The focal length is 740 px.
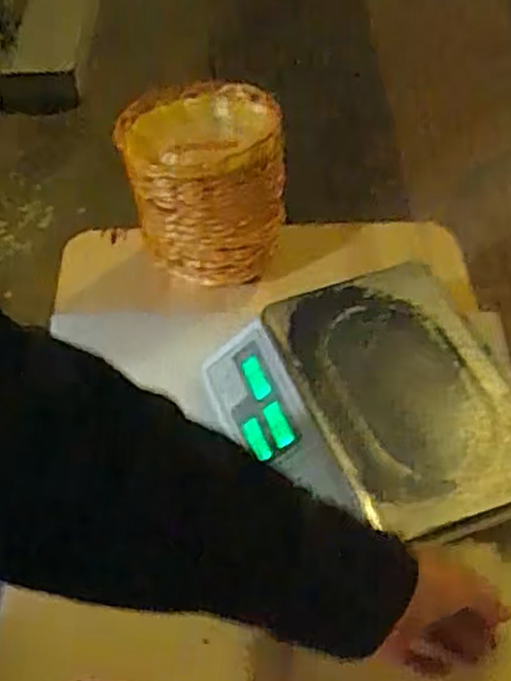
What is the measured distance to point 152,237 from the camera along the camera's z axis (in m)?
1.002

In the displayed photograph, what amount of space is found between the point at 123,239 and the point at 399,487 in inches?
23.40

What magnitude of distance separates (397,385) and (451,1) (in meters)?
0.430

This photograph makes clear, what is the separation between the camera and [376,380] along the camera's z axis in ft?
2.687

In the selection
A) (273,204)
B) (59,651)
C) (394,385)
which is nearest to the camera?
(59,651)

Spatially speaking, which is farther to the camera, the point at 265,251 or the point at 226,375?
the point at 265,251

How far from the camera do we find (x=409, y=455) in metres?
0.766

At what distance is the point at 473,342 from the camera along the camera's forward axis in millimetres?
853

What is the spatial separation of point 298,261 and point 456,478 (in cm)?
47.3

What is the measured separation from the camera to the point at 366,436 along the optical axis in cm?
78.3

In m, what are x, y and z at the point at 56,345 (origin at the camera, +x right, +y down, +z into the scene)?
(-0.112, 0.003, 0.414)

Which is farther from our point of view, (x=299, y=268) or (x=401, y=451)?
(x=299, y=268)

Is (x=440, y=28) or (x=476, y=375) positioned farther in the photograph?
(x=440, y=28)

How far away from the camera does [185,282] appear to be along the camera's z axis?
1078 millimetres

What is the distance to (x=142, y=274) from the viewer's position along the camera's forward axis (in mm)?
1139

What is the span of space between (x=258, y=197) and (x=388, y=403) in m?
0.295

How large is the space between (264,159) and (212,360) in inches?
9.74

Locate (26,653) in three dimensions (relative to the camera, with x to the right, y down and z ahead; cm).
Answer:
(-22.5, 30.8, 70.6)

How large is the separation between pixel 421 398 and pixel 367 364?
0.235 feet

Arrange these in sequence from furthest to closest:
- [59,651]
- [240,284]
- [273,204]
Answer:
1. [240,284]
2. [273,204]
3. [59,651]

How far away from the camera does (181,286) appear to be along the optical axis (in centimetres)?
109.7

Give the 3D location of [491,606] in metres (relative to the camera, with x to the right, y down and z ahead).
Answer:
(0.181, 0.204, 0.556)

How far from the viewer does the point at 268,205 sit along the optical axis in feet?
2.997
